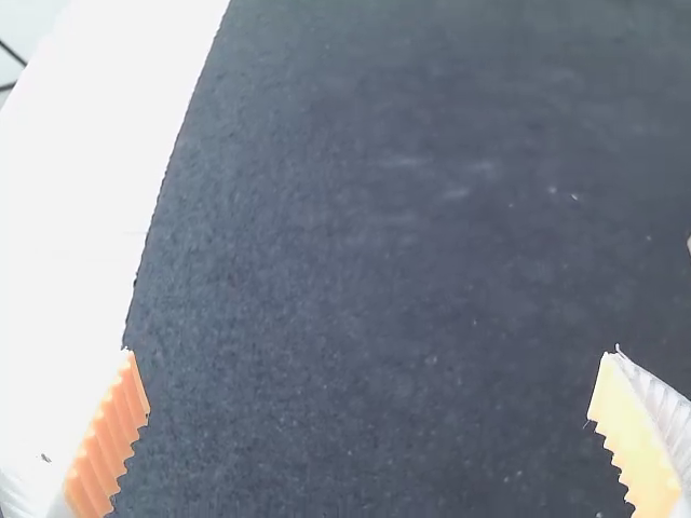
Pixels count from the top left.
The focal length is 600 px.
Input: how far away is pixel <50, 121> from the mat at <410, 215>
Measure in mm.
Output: Best guess: 379mm.
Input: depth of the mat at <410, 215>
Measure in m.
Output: 0.401m or so.
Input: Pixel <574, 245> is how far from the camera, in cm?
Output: 38.5cm or so.
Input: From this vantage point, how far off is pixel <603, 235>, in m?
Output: Looks like 0.389m.
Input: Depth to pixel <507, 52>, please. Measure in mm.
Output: That's 491mm.
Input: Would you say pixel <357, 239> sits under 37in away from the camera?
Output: Yep.
